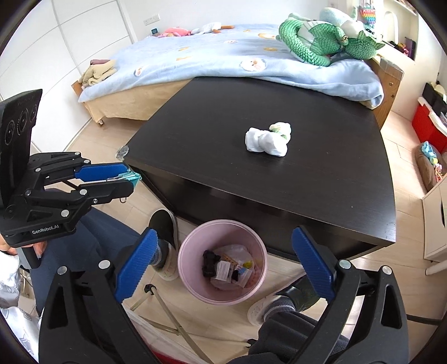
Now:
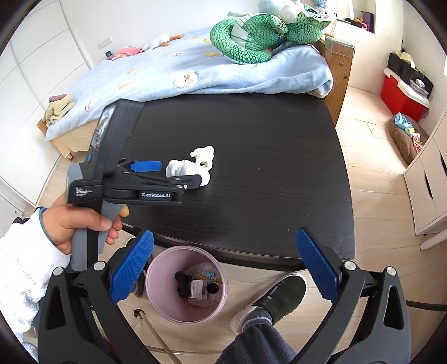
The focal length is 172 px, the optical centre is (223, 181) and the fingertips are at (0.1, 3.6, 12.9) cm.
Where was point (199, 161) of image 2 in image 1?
[280, 133]
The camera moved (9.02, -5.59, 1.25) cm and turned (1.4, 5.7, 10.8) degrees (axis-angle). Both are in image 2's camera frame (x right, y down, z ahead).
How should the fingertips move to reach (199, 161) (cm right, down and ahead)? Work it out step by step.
Same point in image 1: (280, 133)
Lens distortion: too large to triangulate
Estimated depth ~ 27.0 cm
Right of the camera = (x - centre x) * depth / focal length = (199 - 223) * 27.0 / 172 = -3.8 cm
Down from the camera = (y - centre y) * depth / focal length = (161 - 181) * 27.0 / 172 = -3.1 cm
From the fingertips = (right, down, depth) - fingertips = (-3.8, -3.1, 27.0) - (0.1, 3.6, 12.9) = (-3.9, -6.7, 14.1) cm
Between the fingers? no
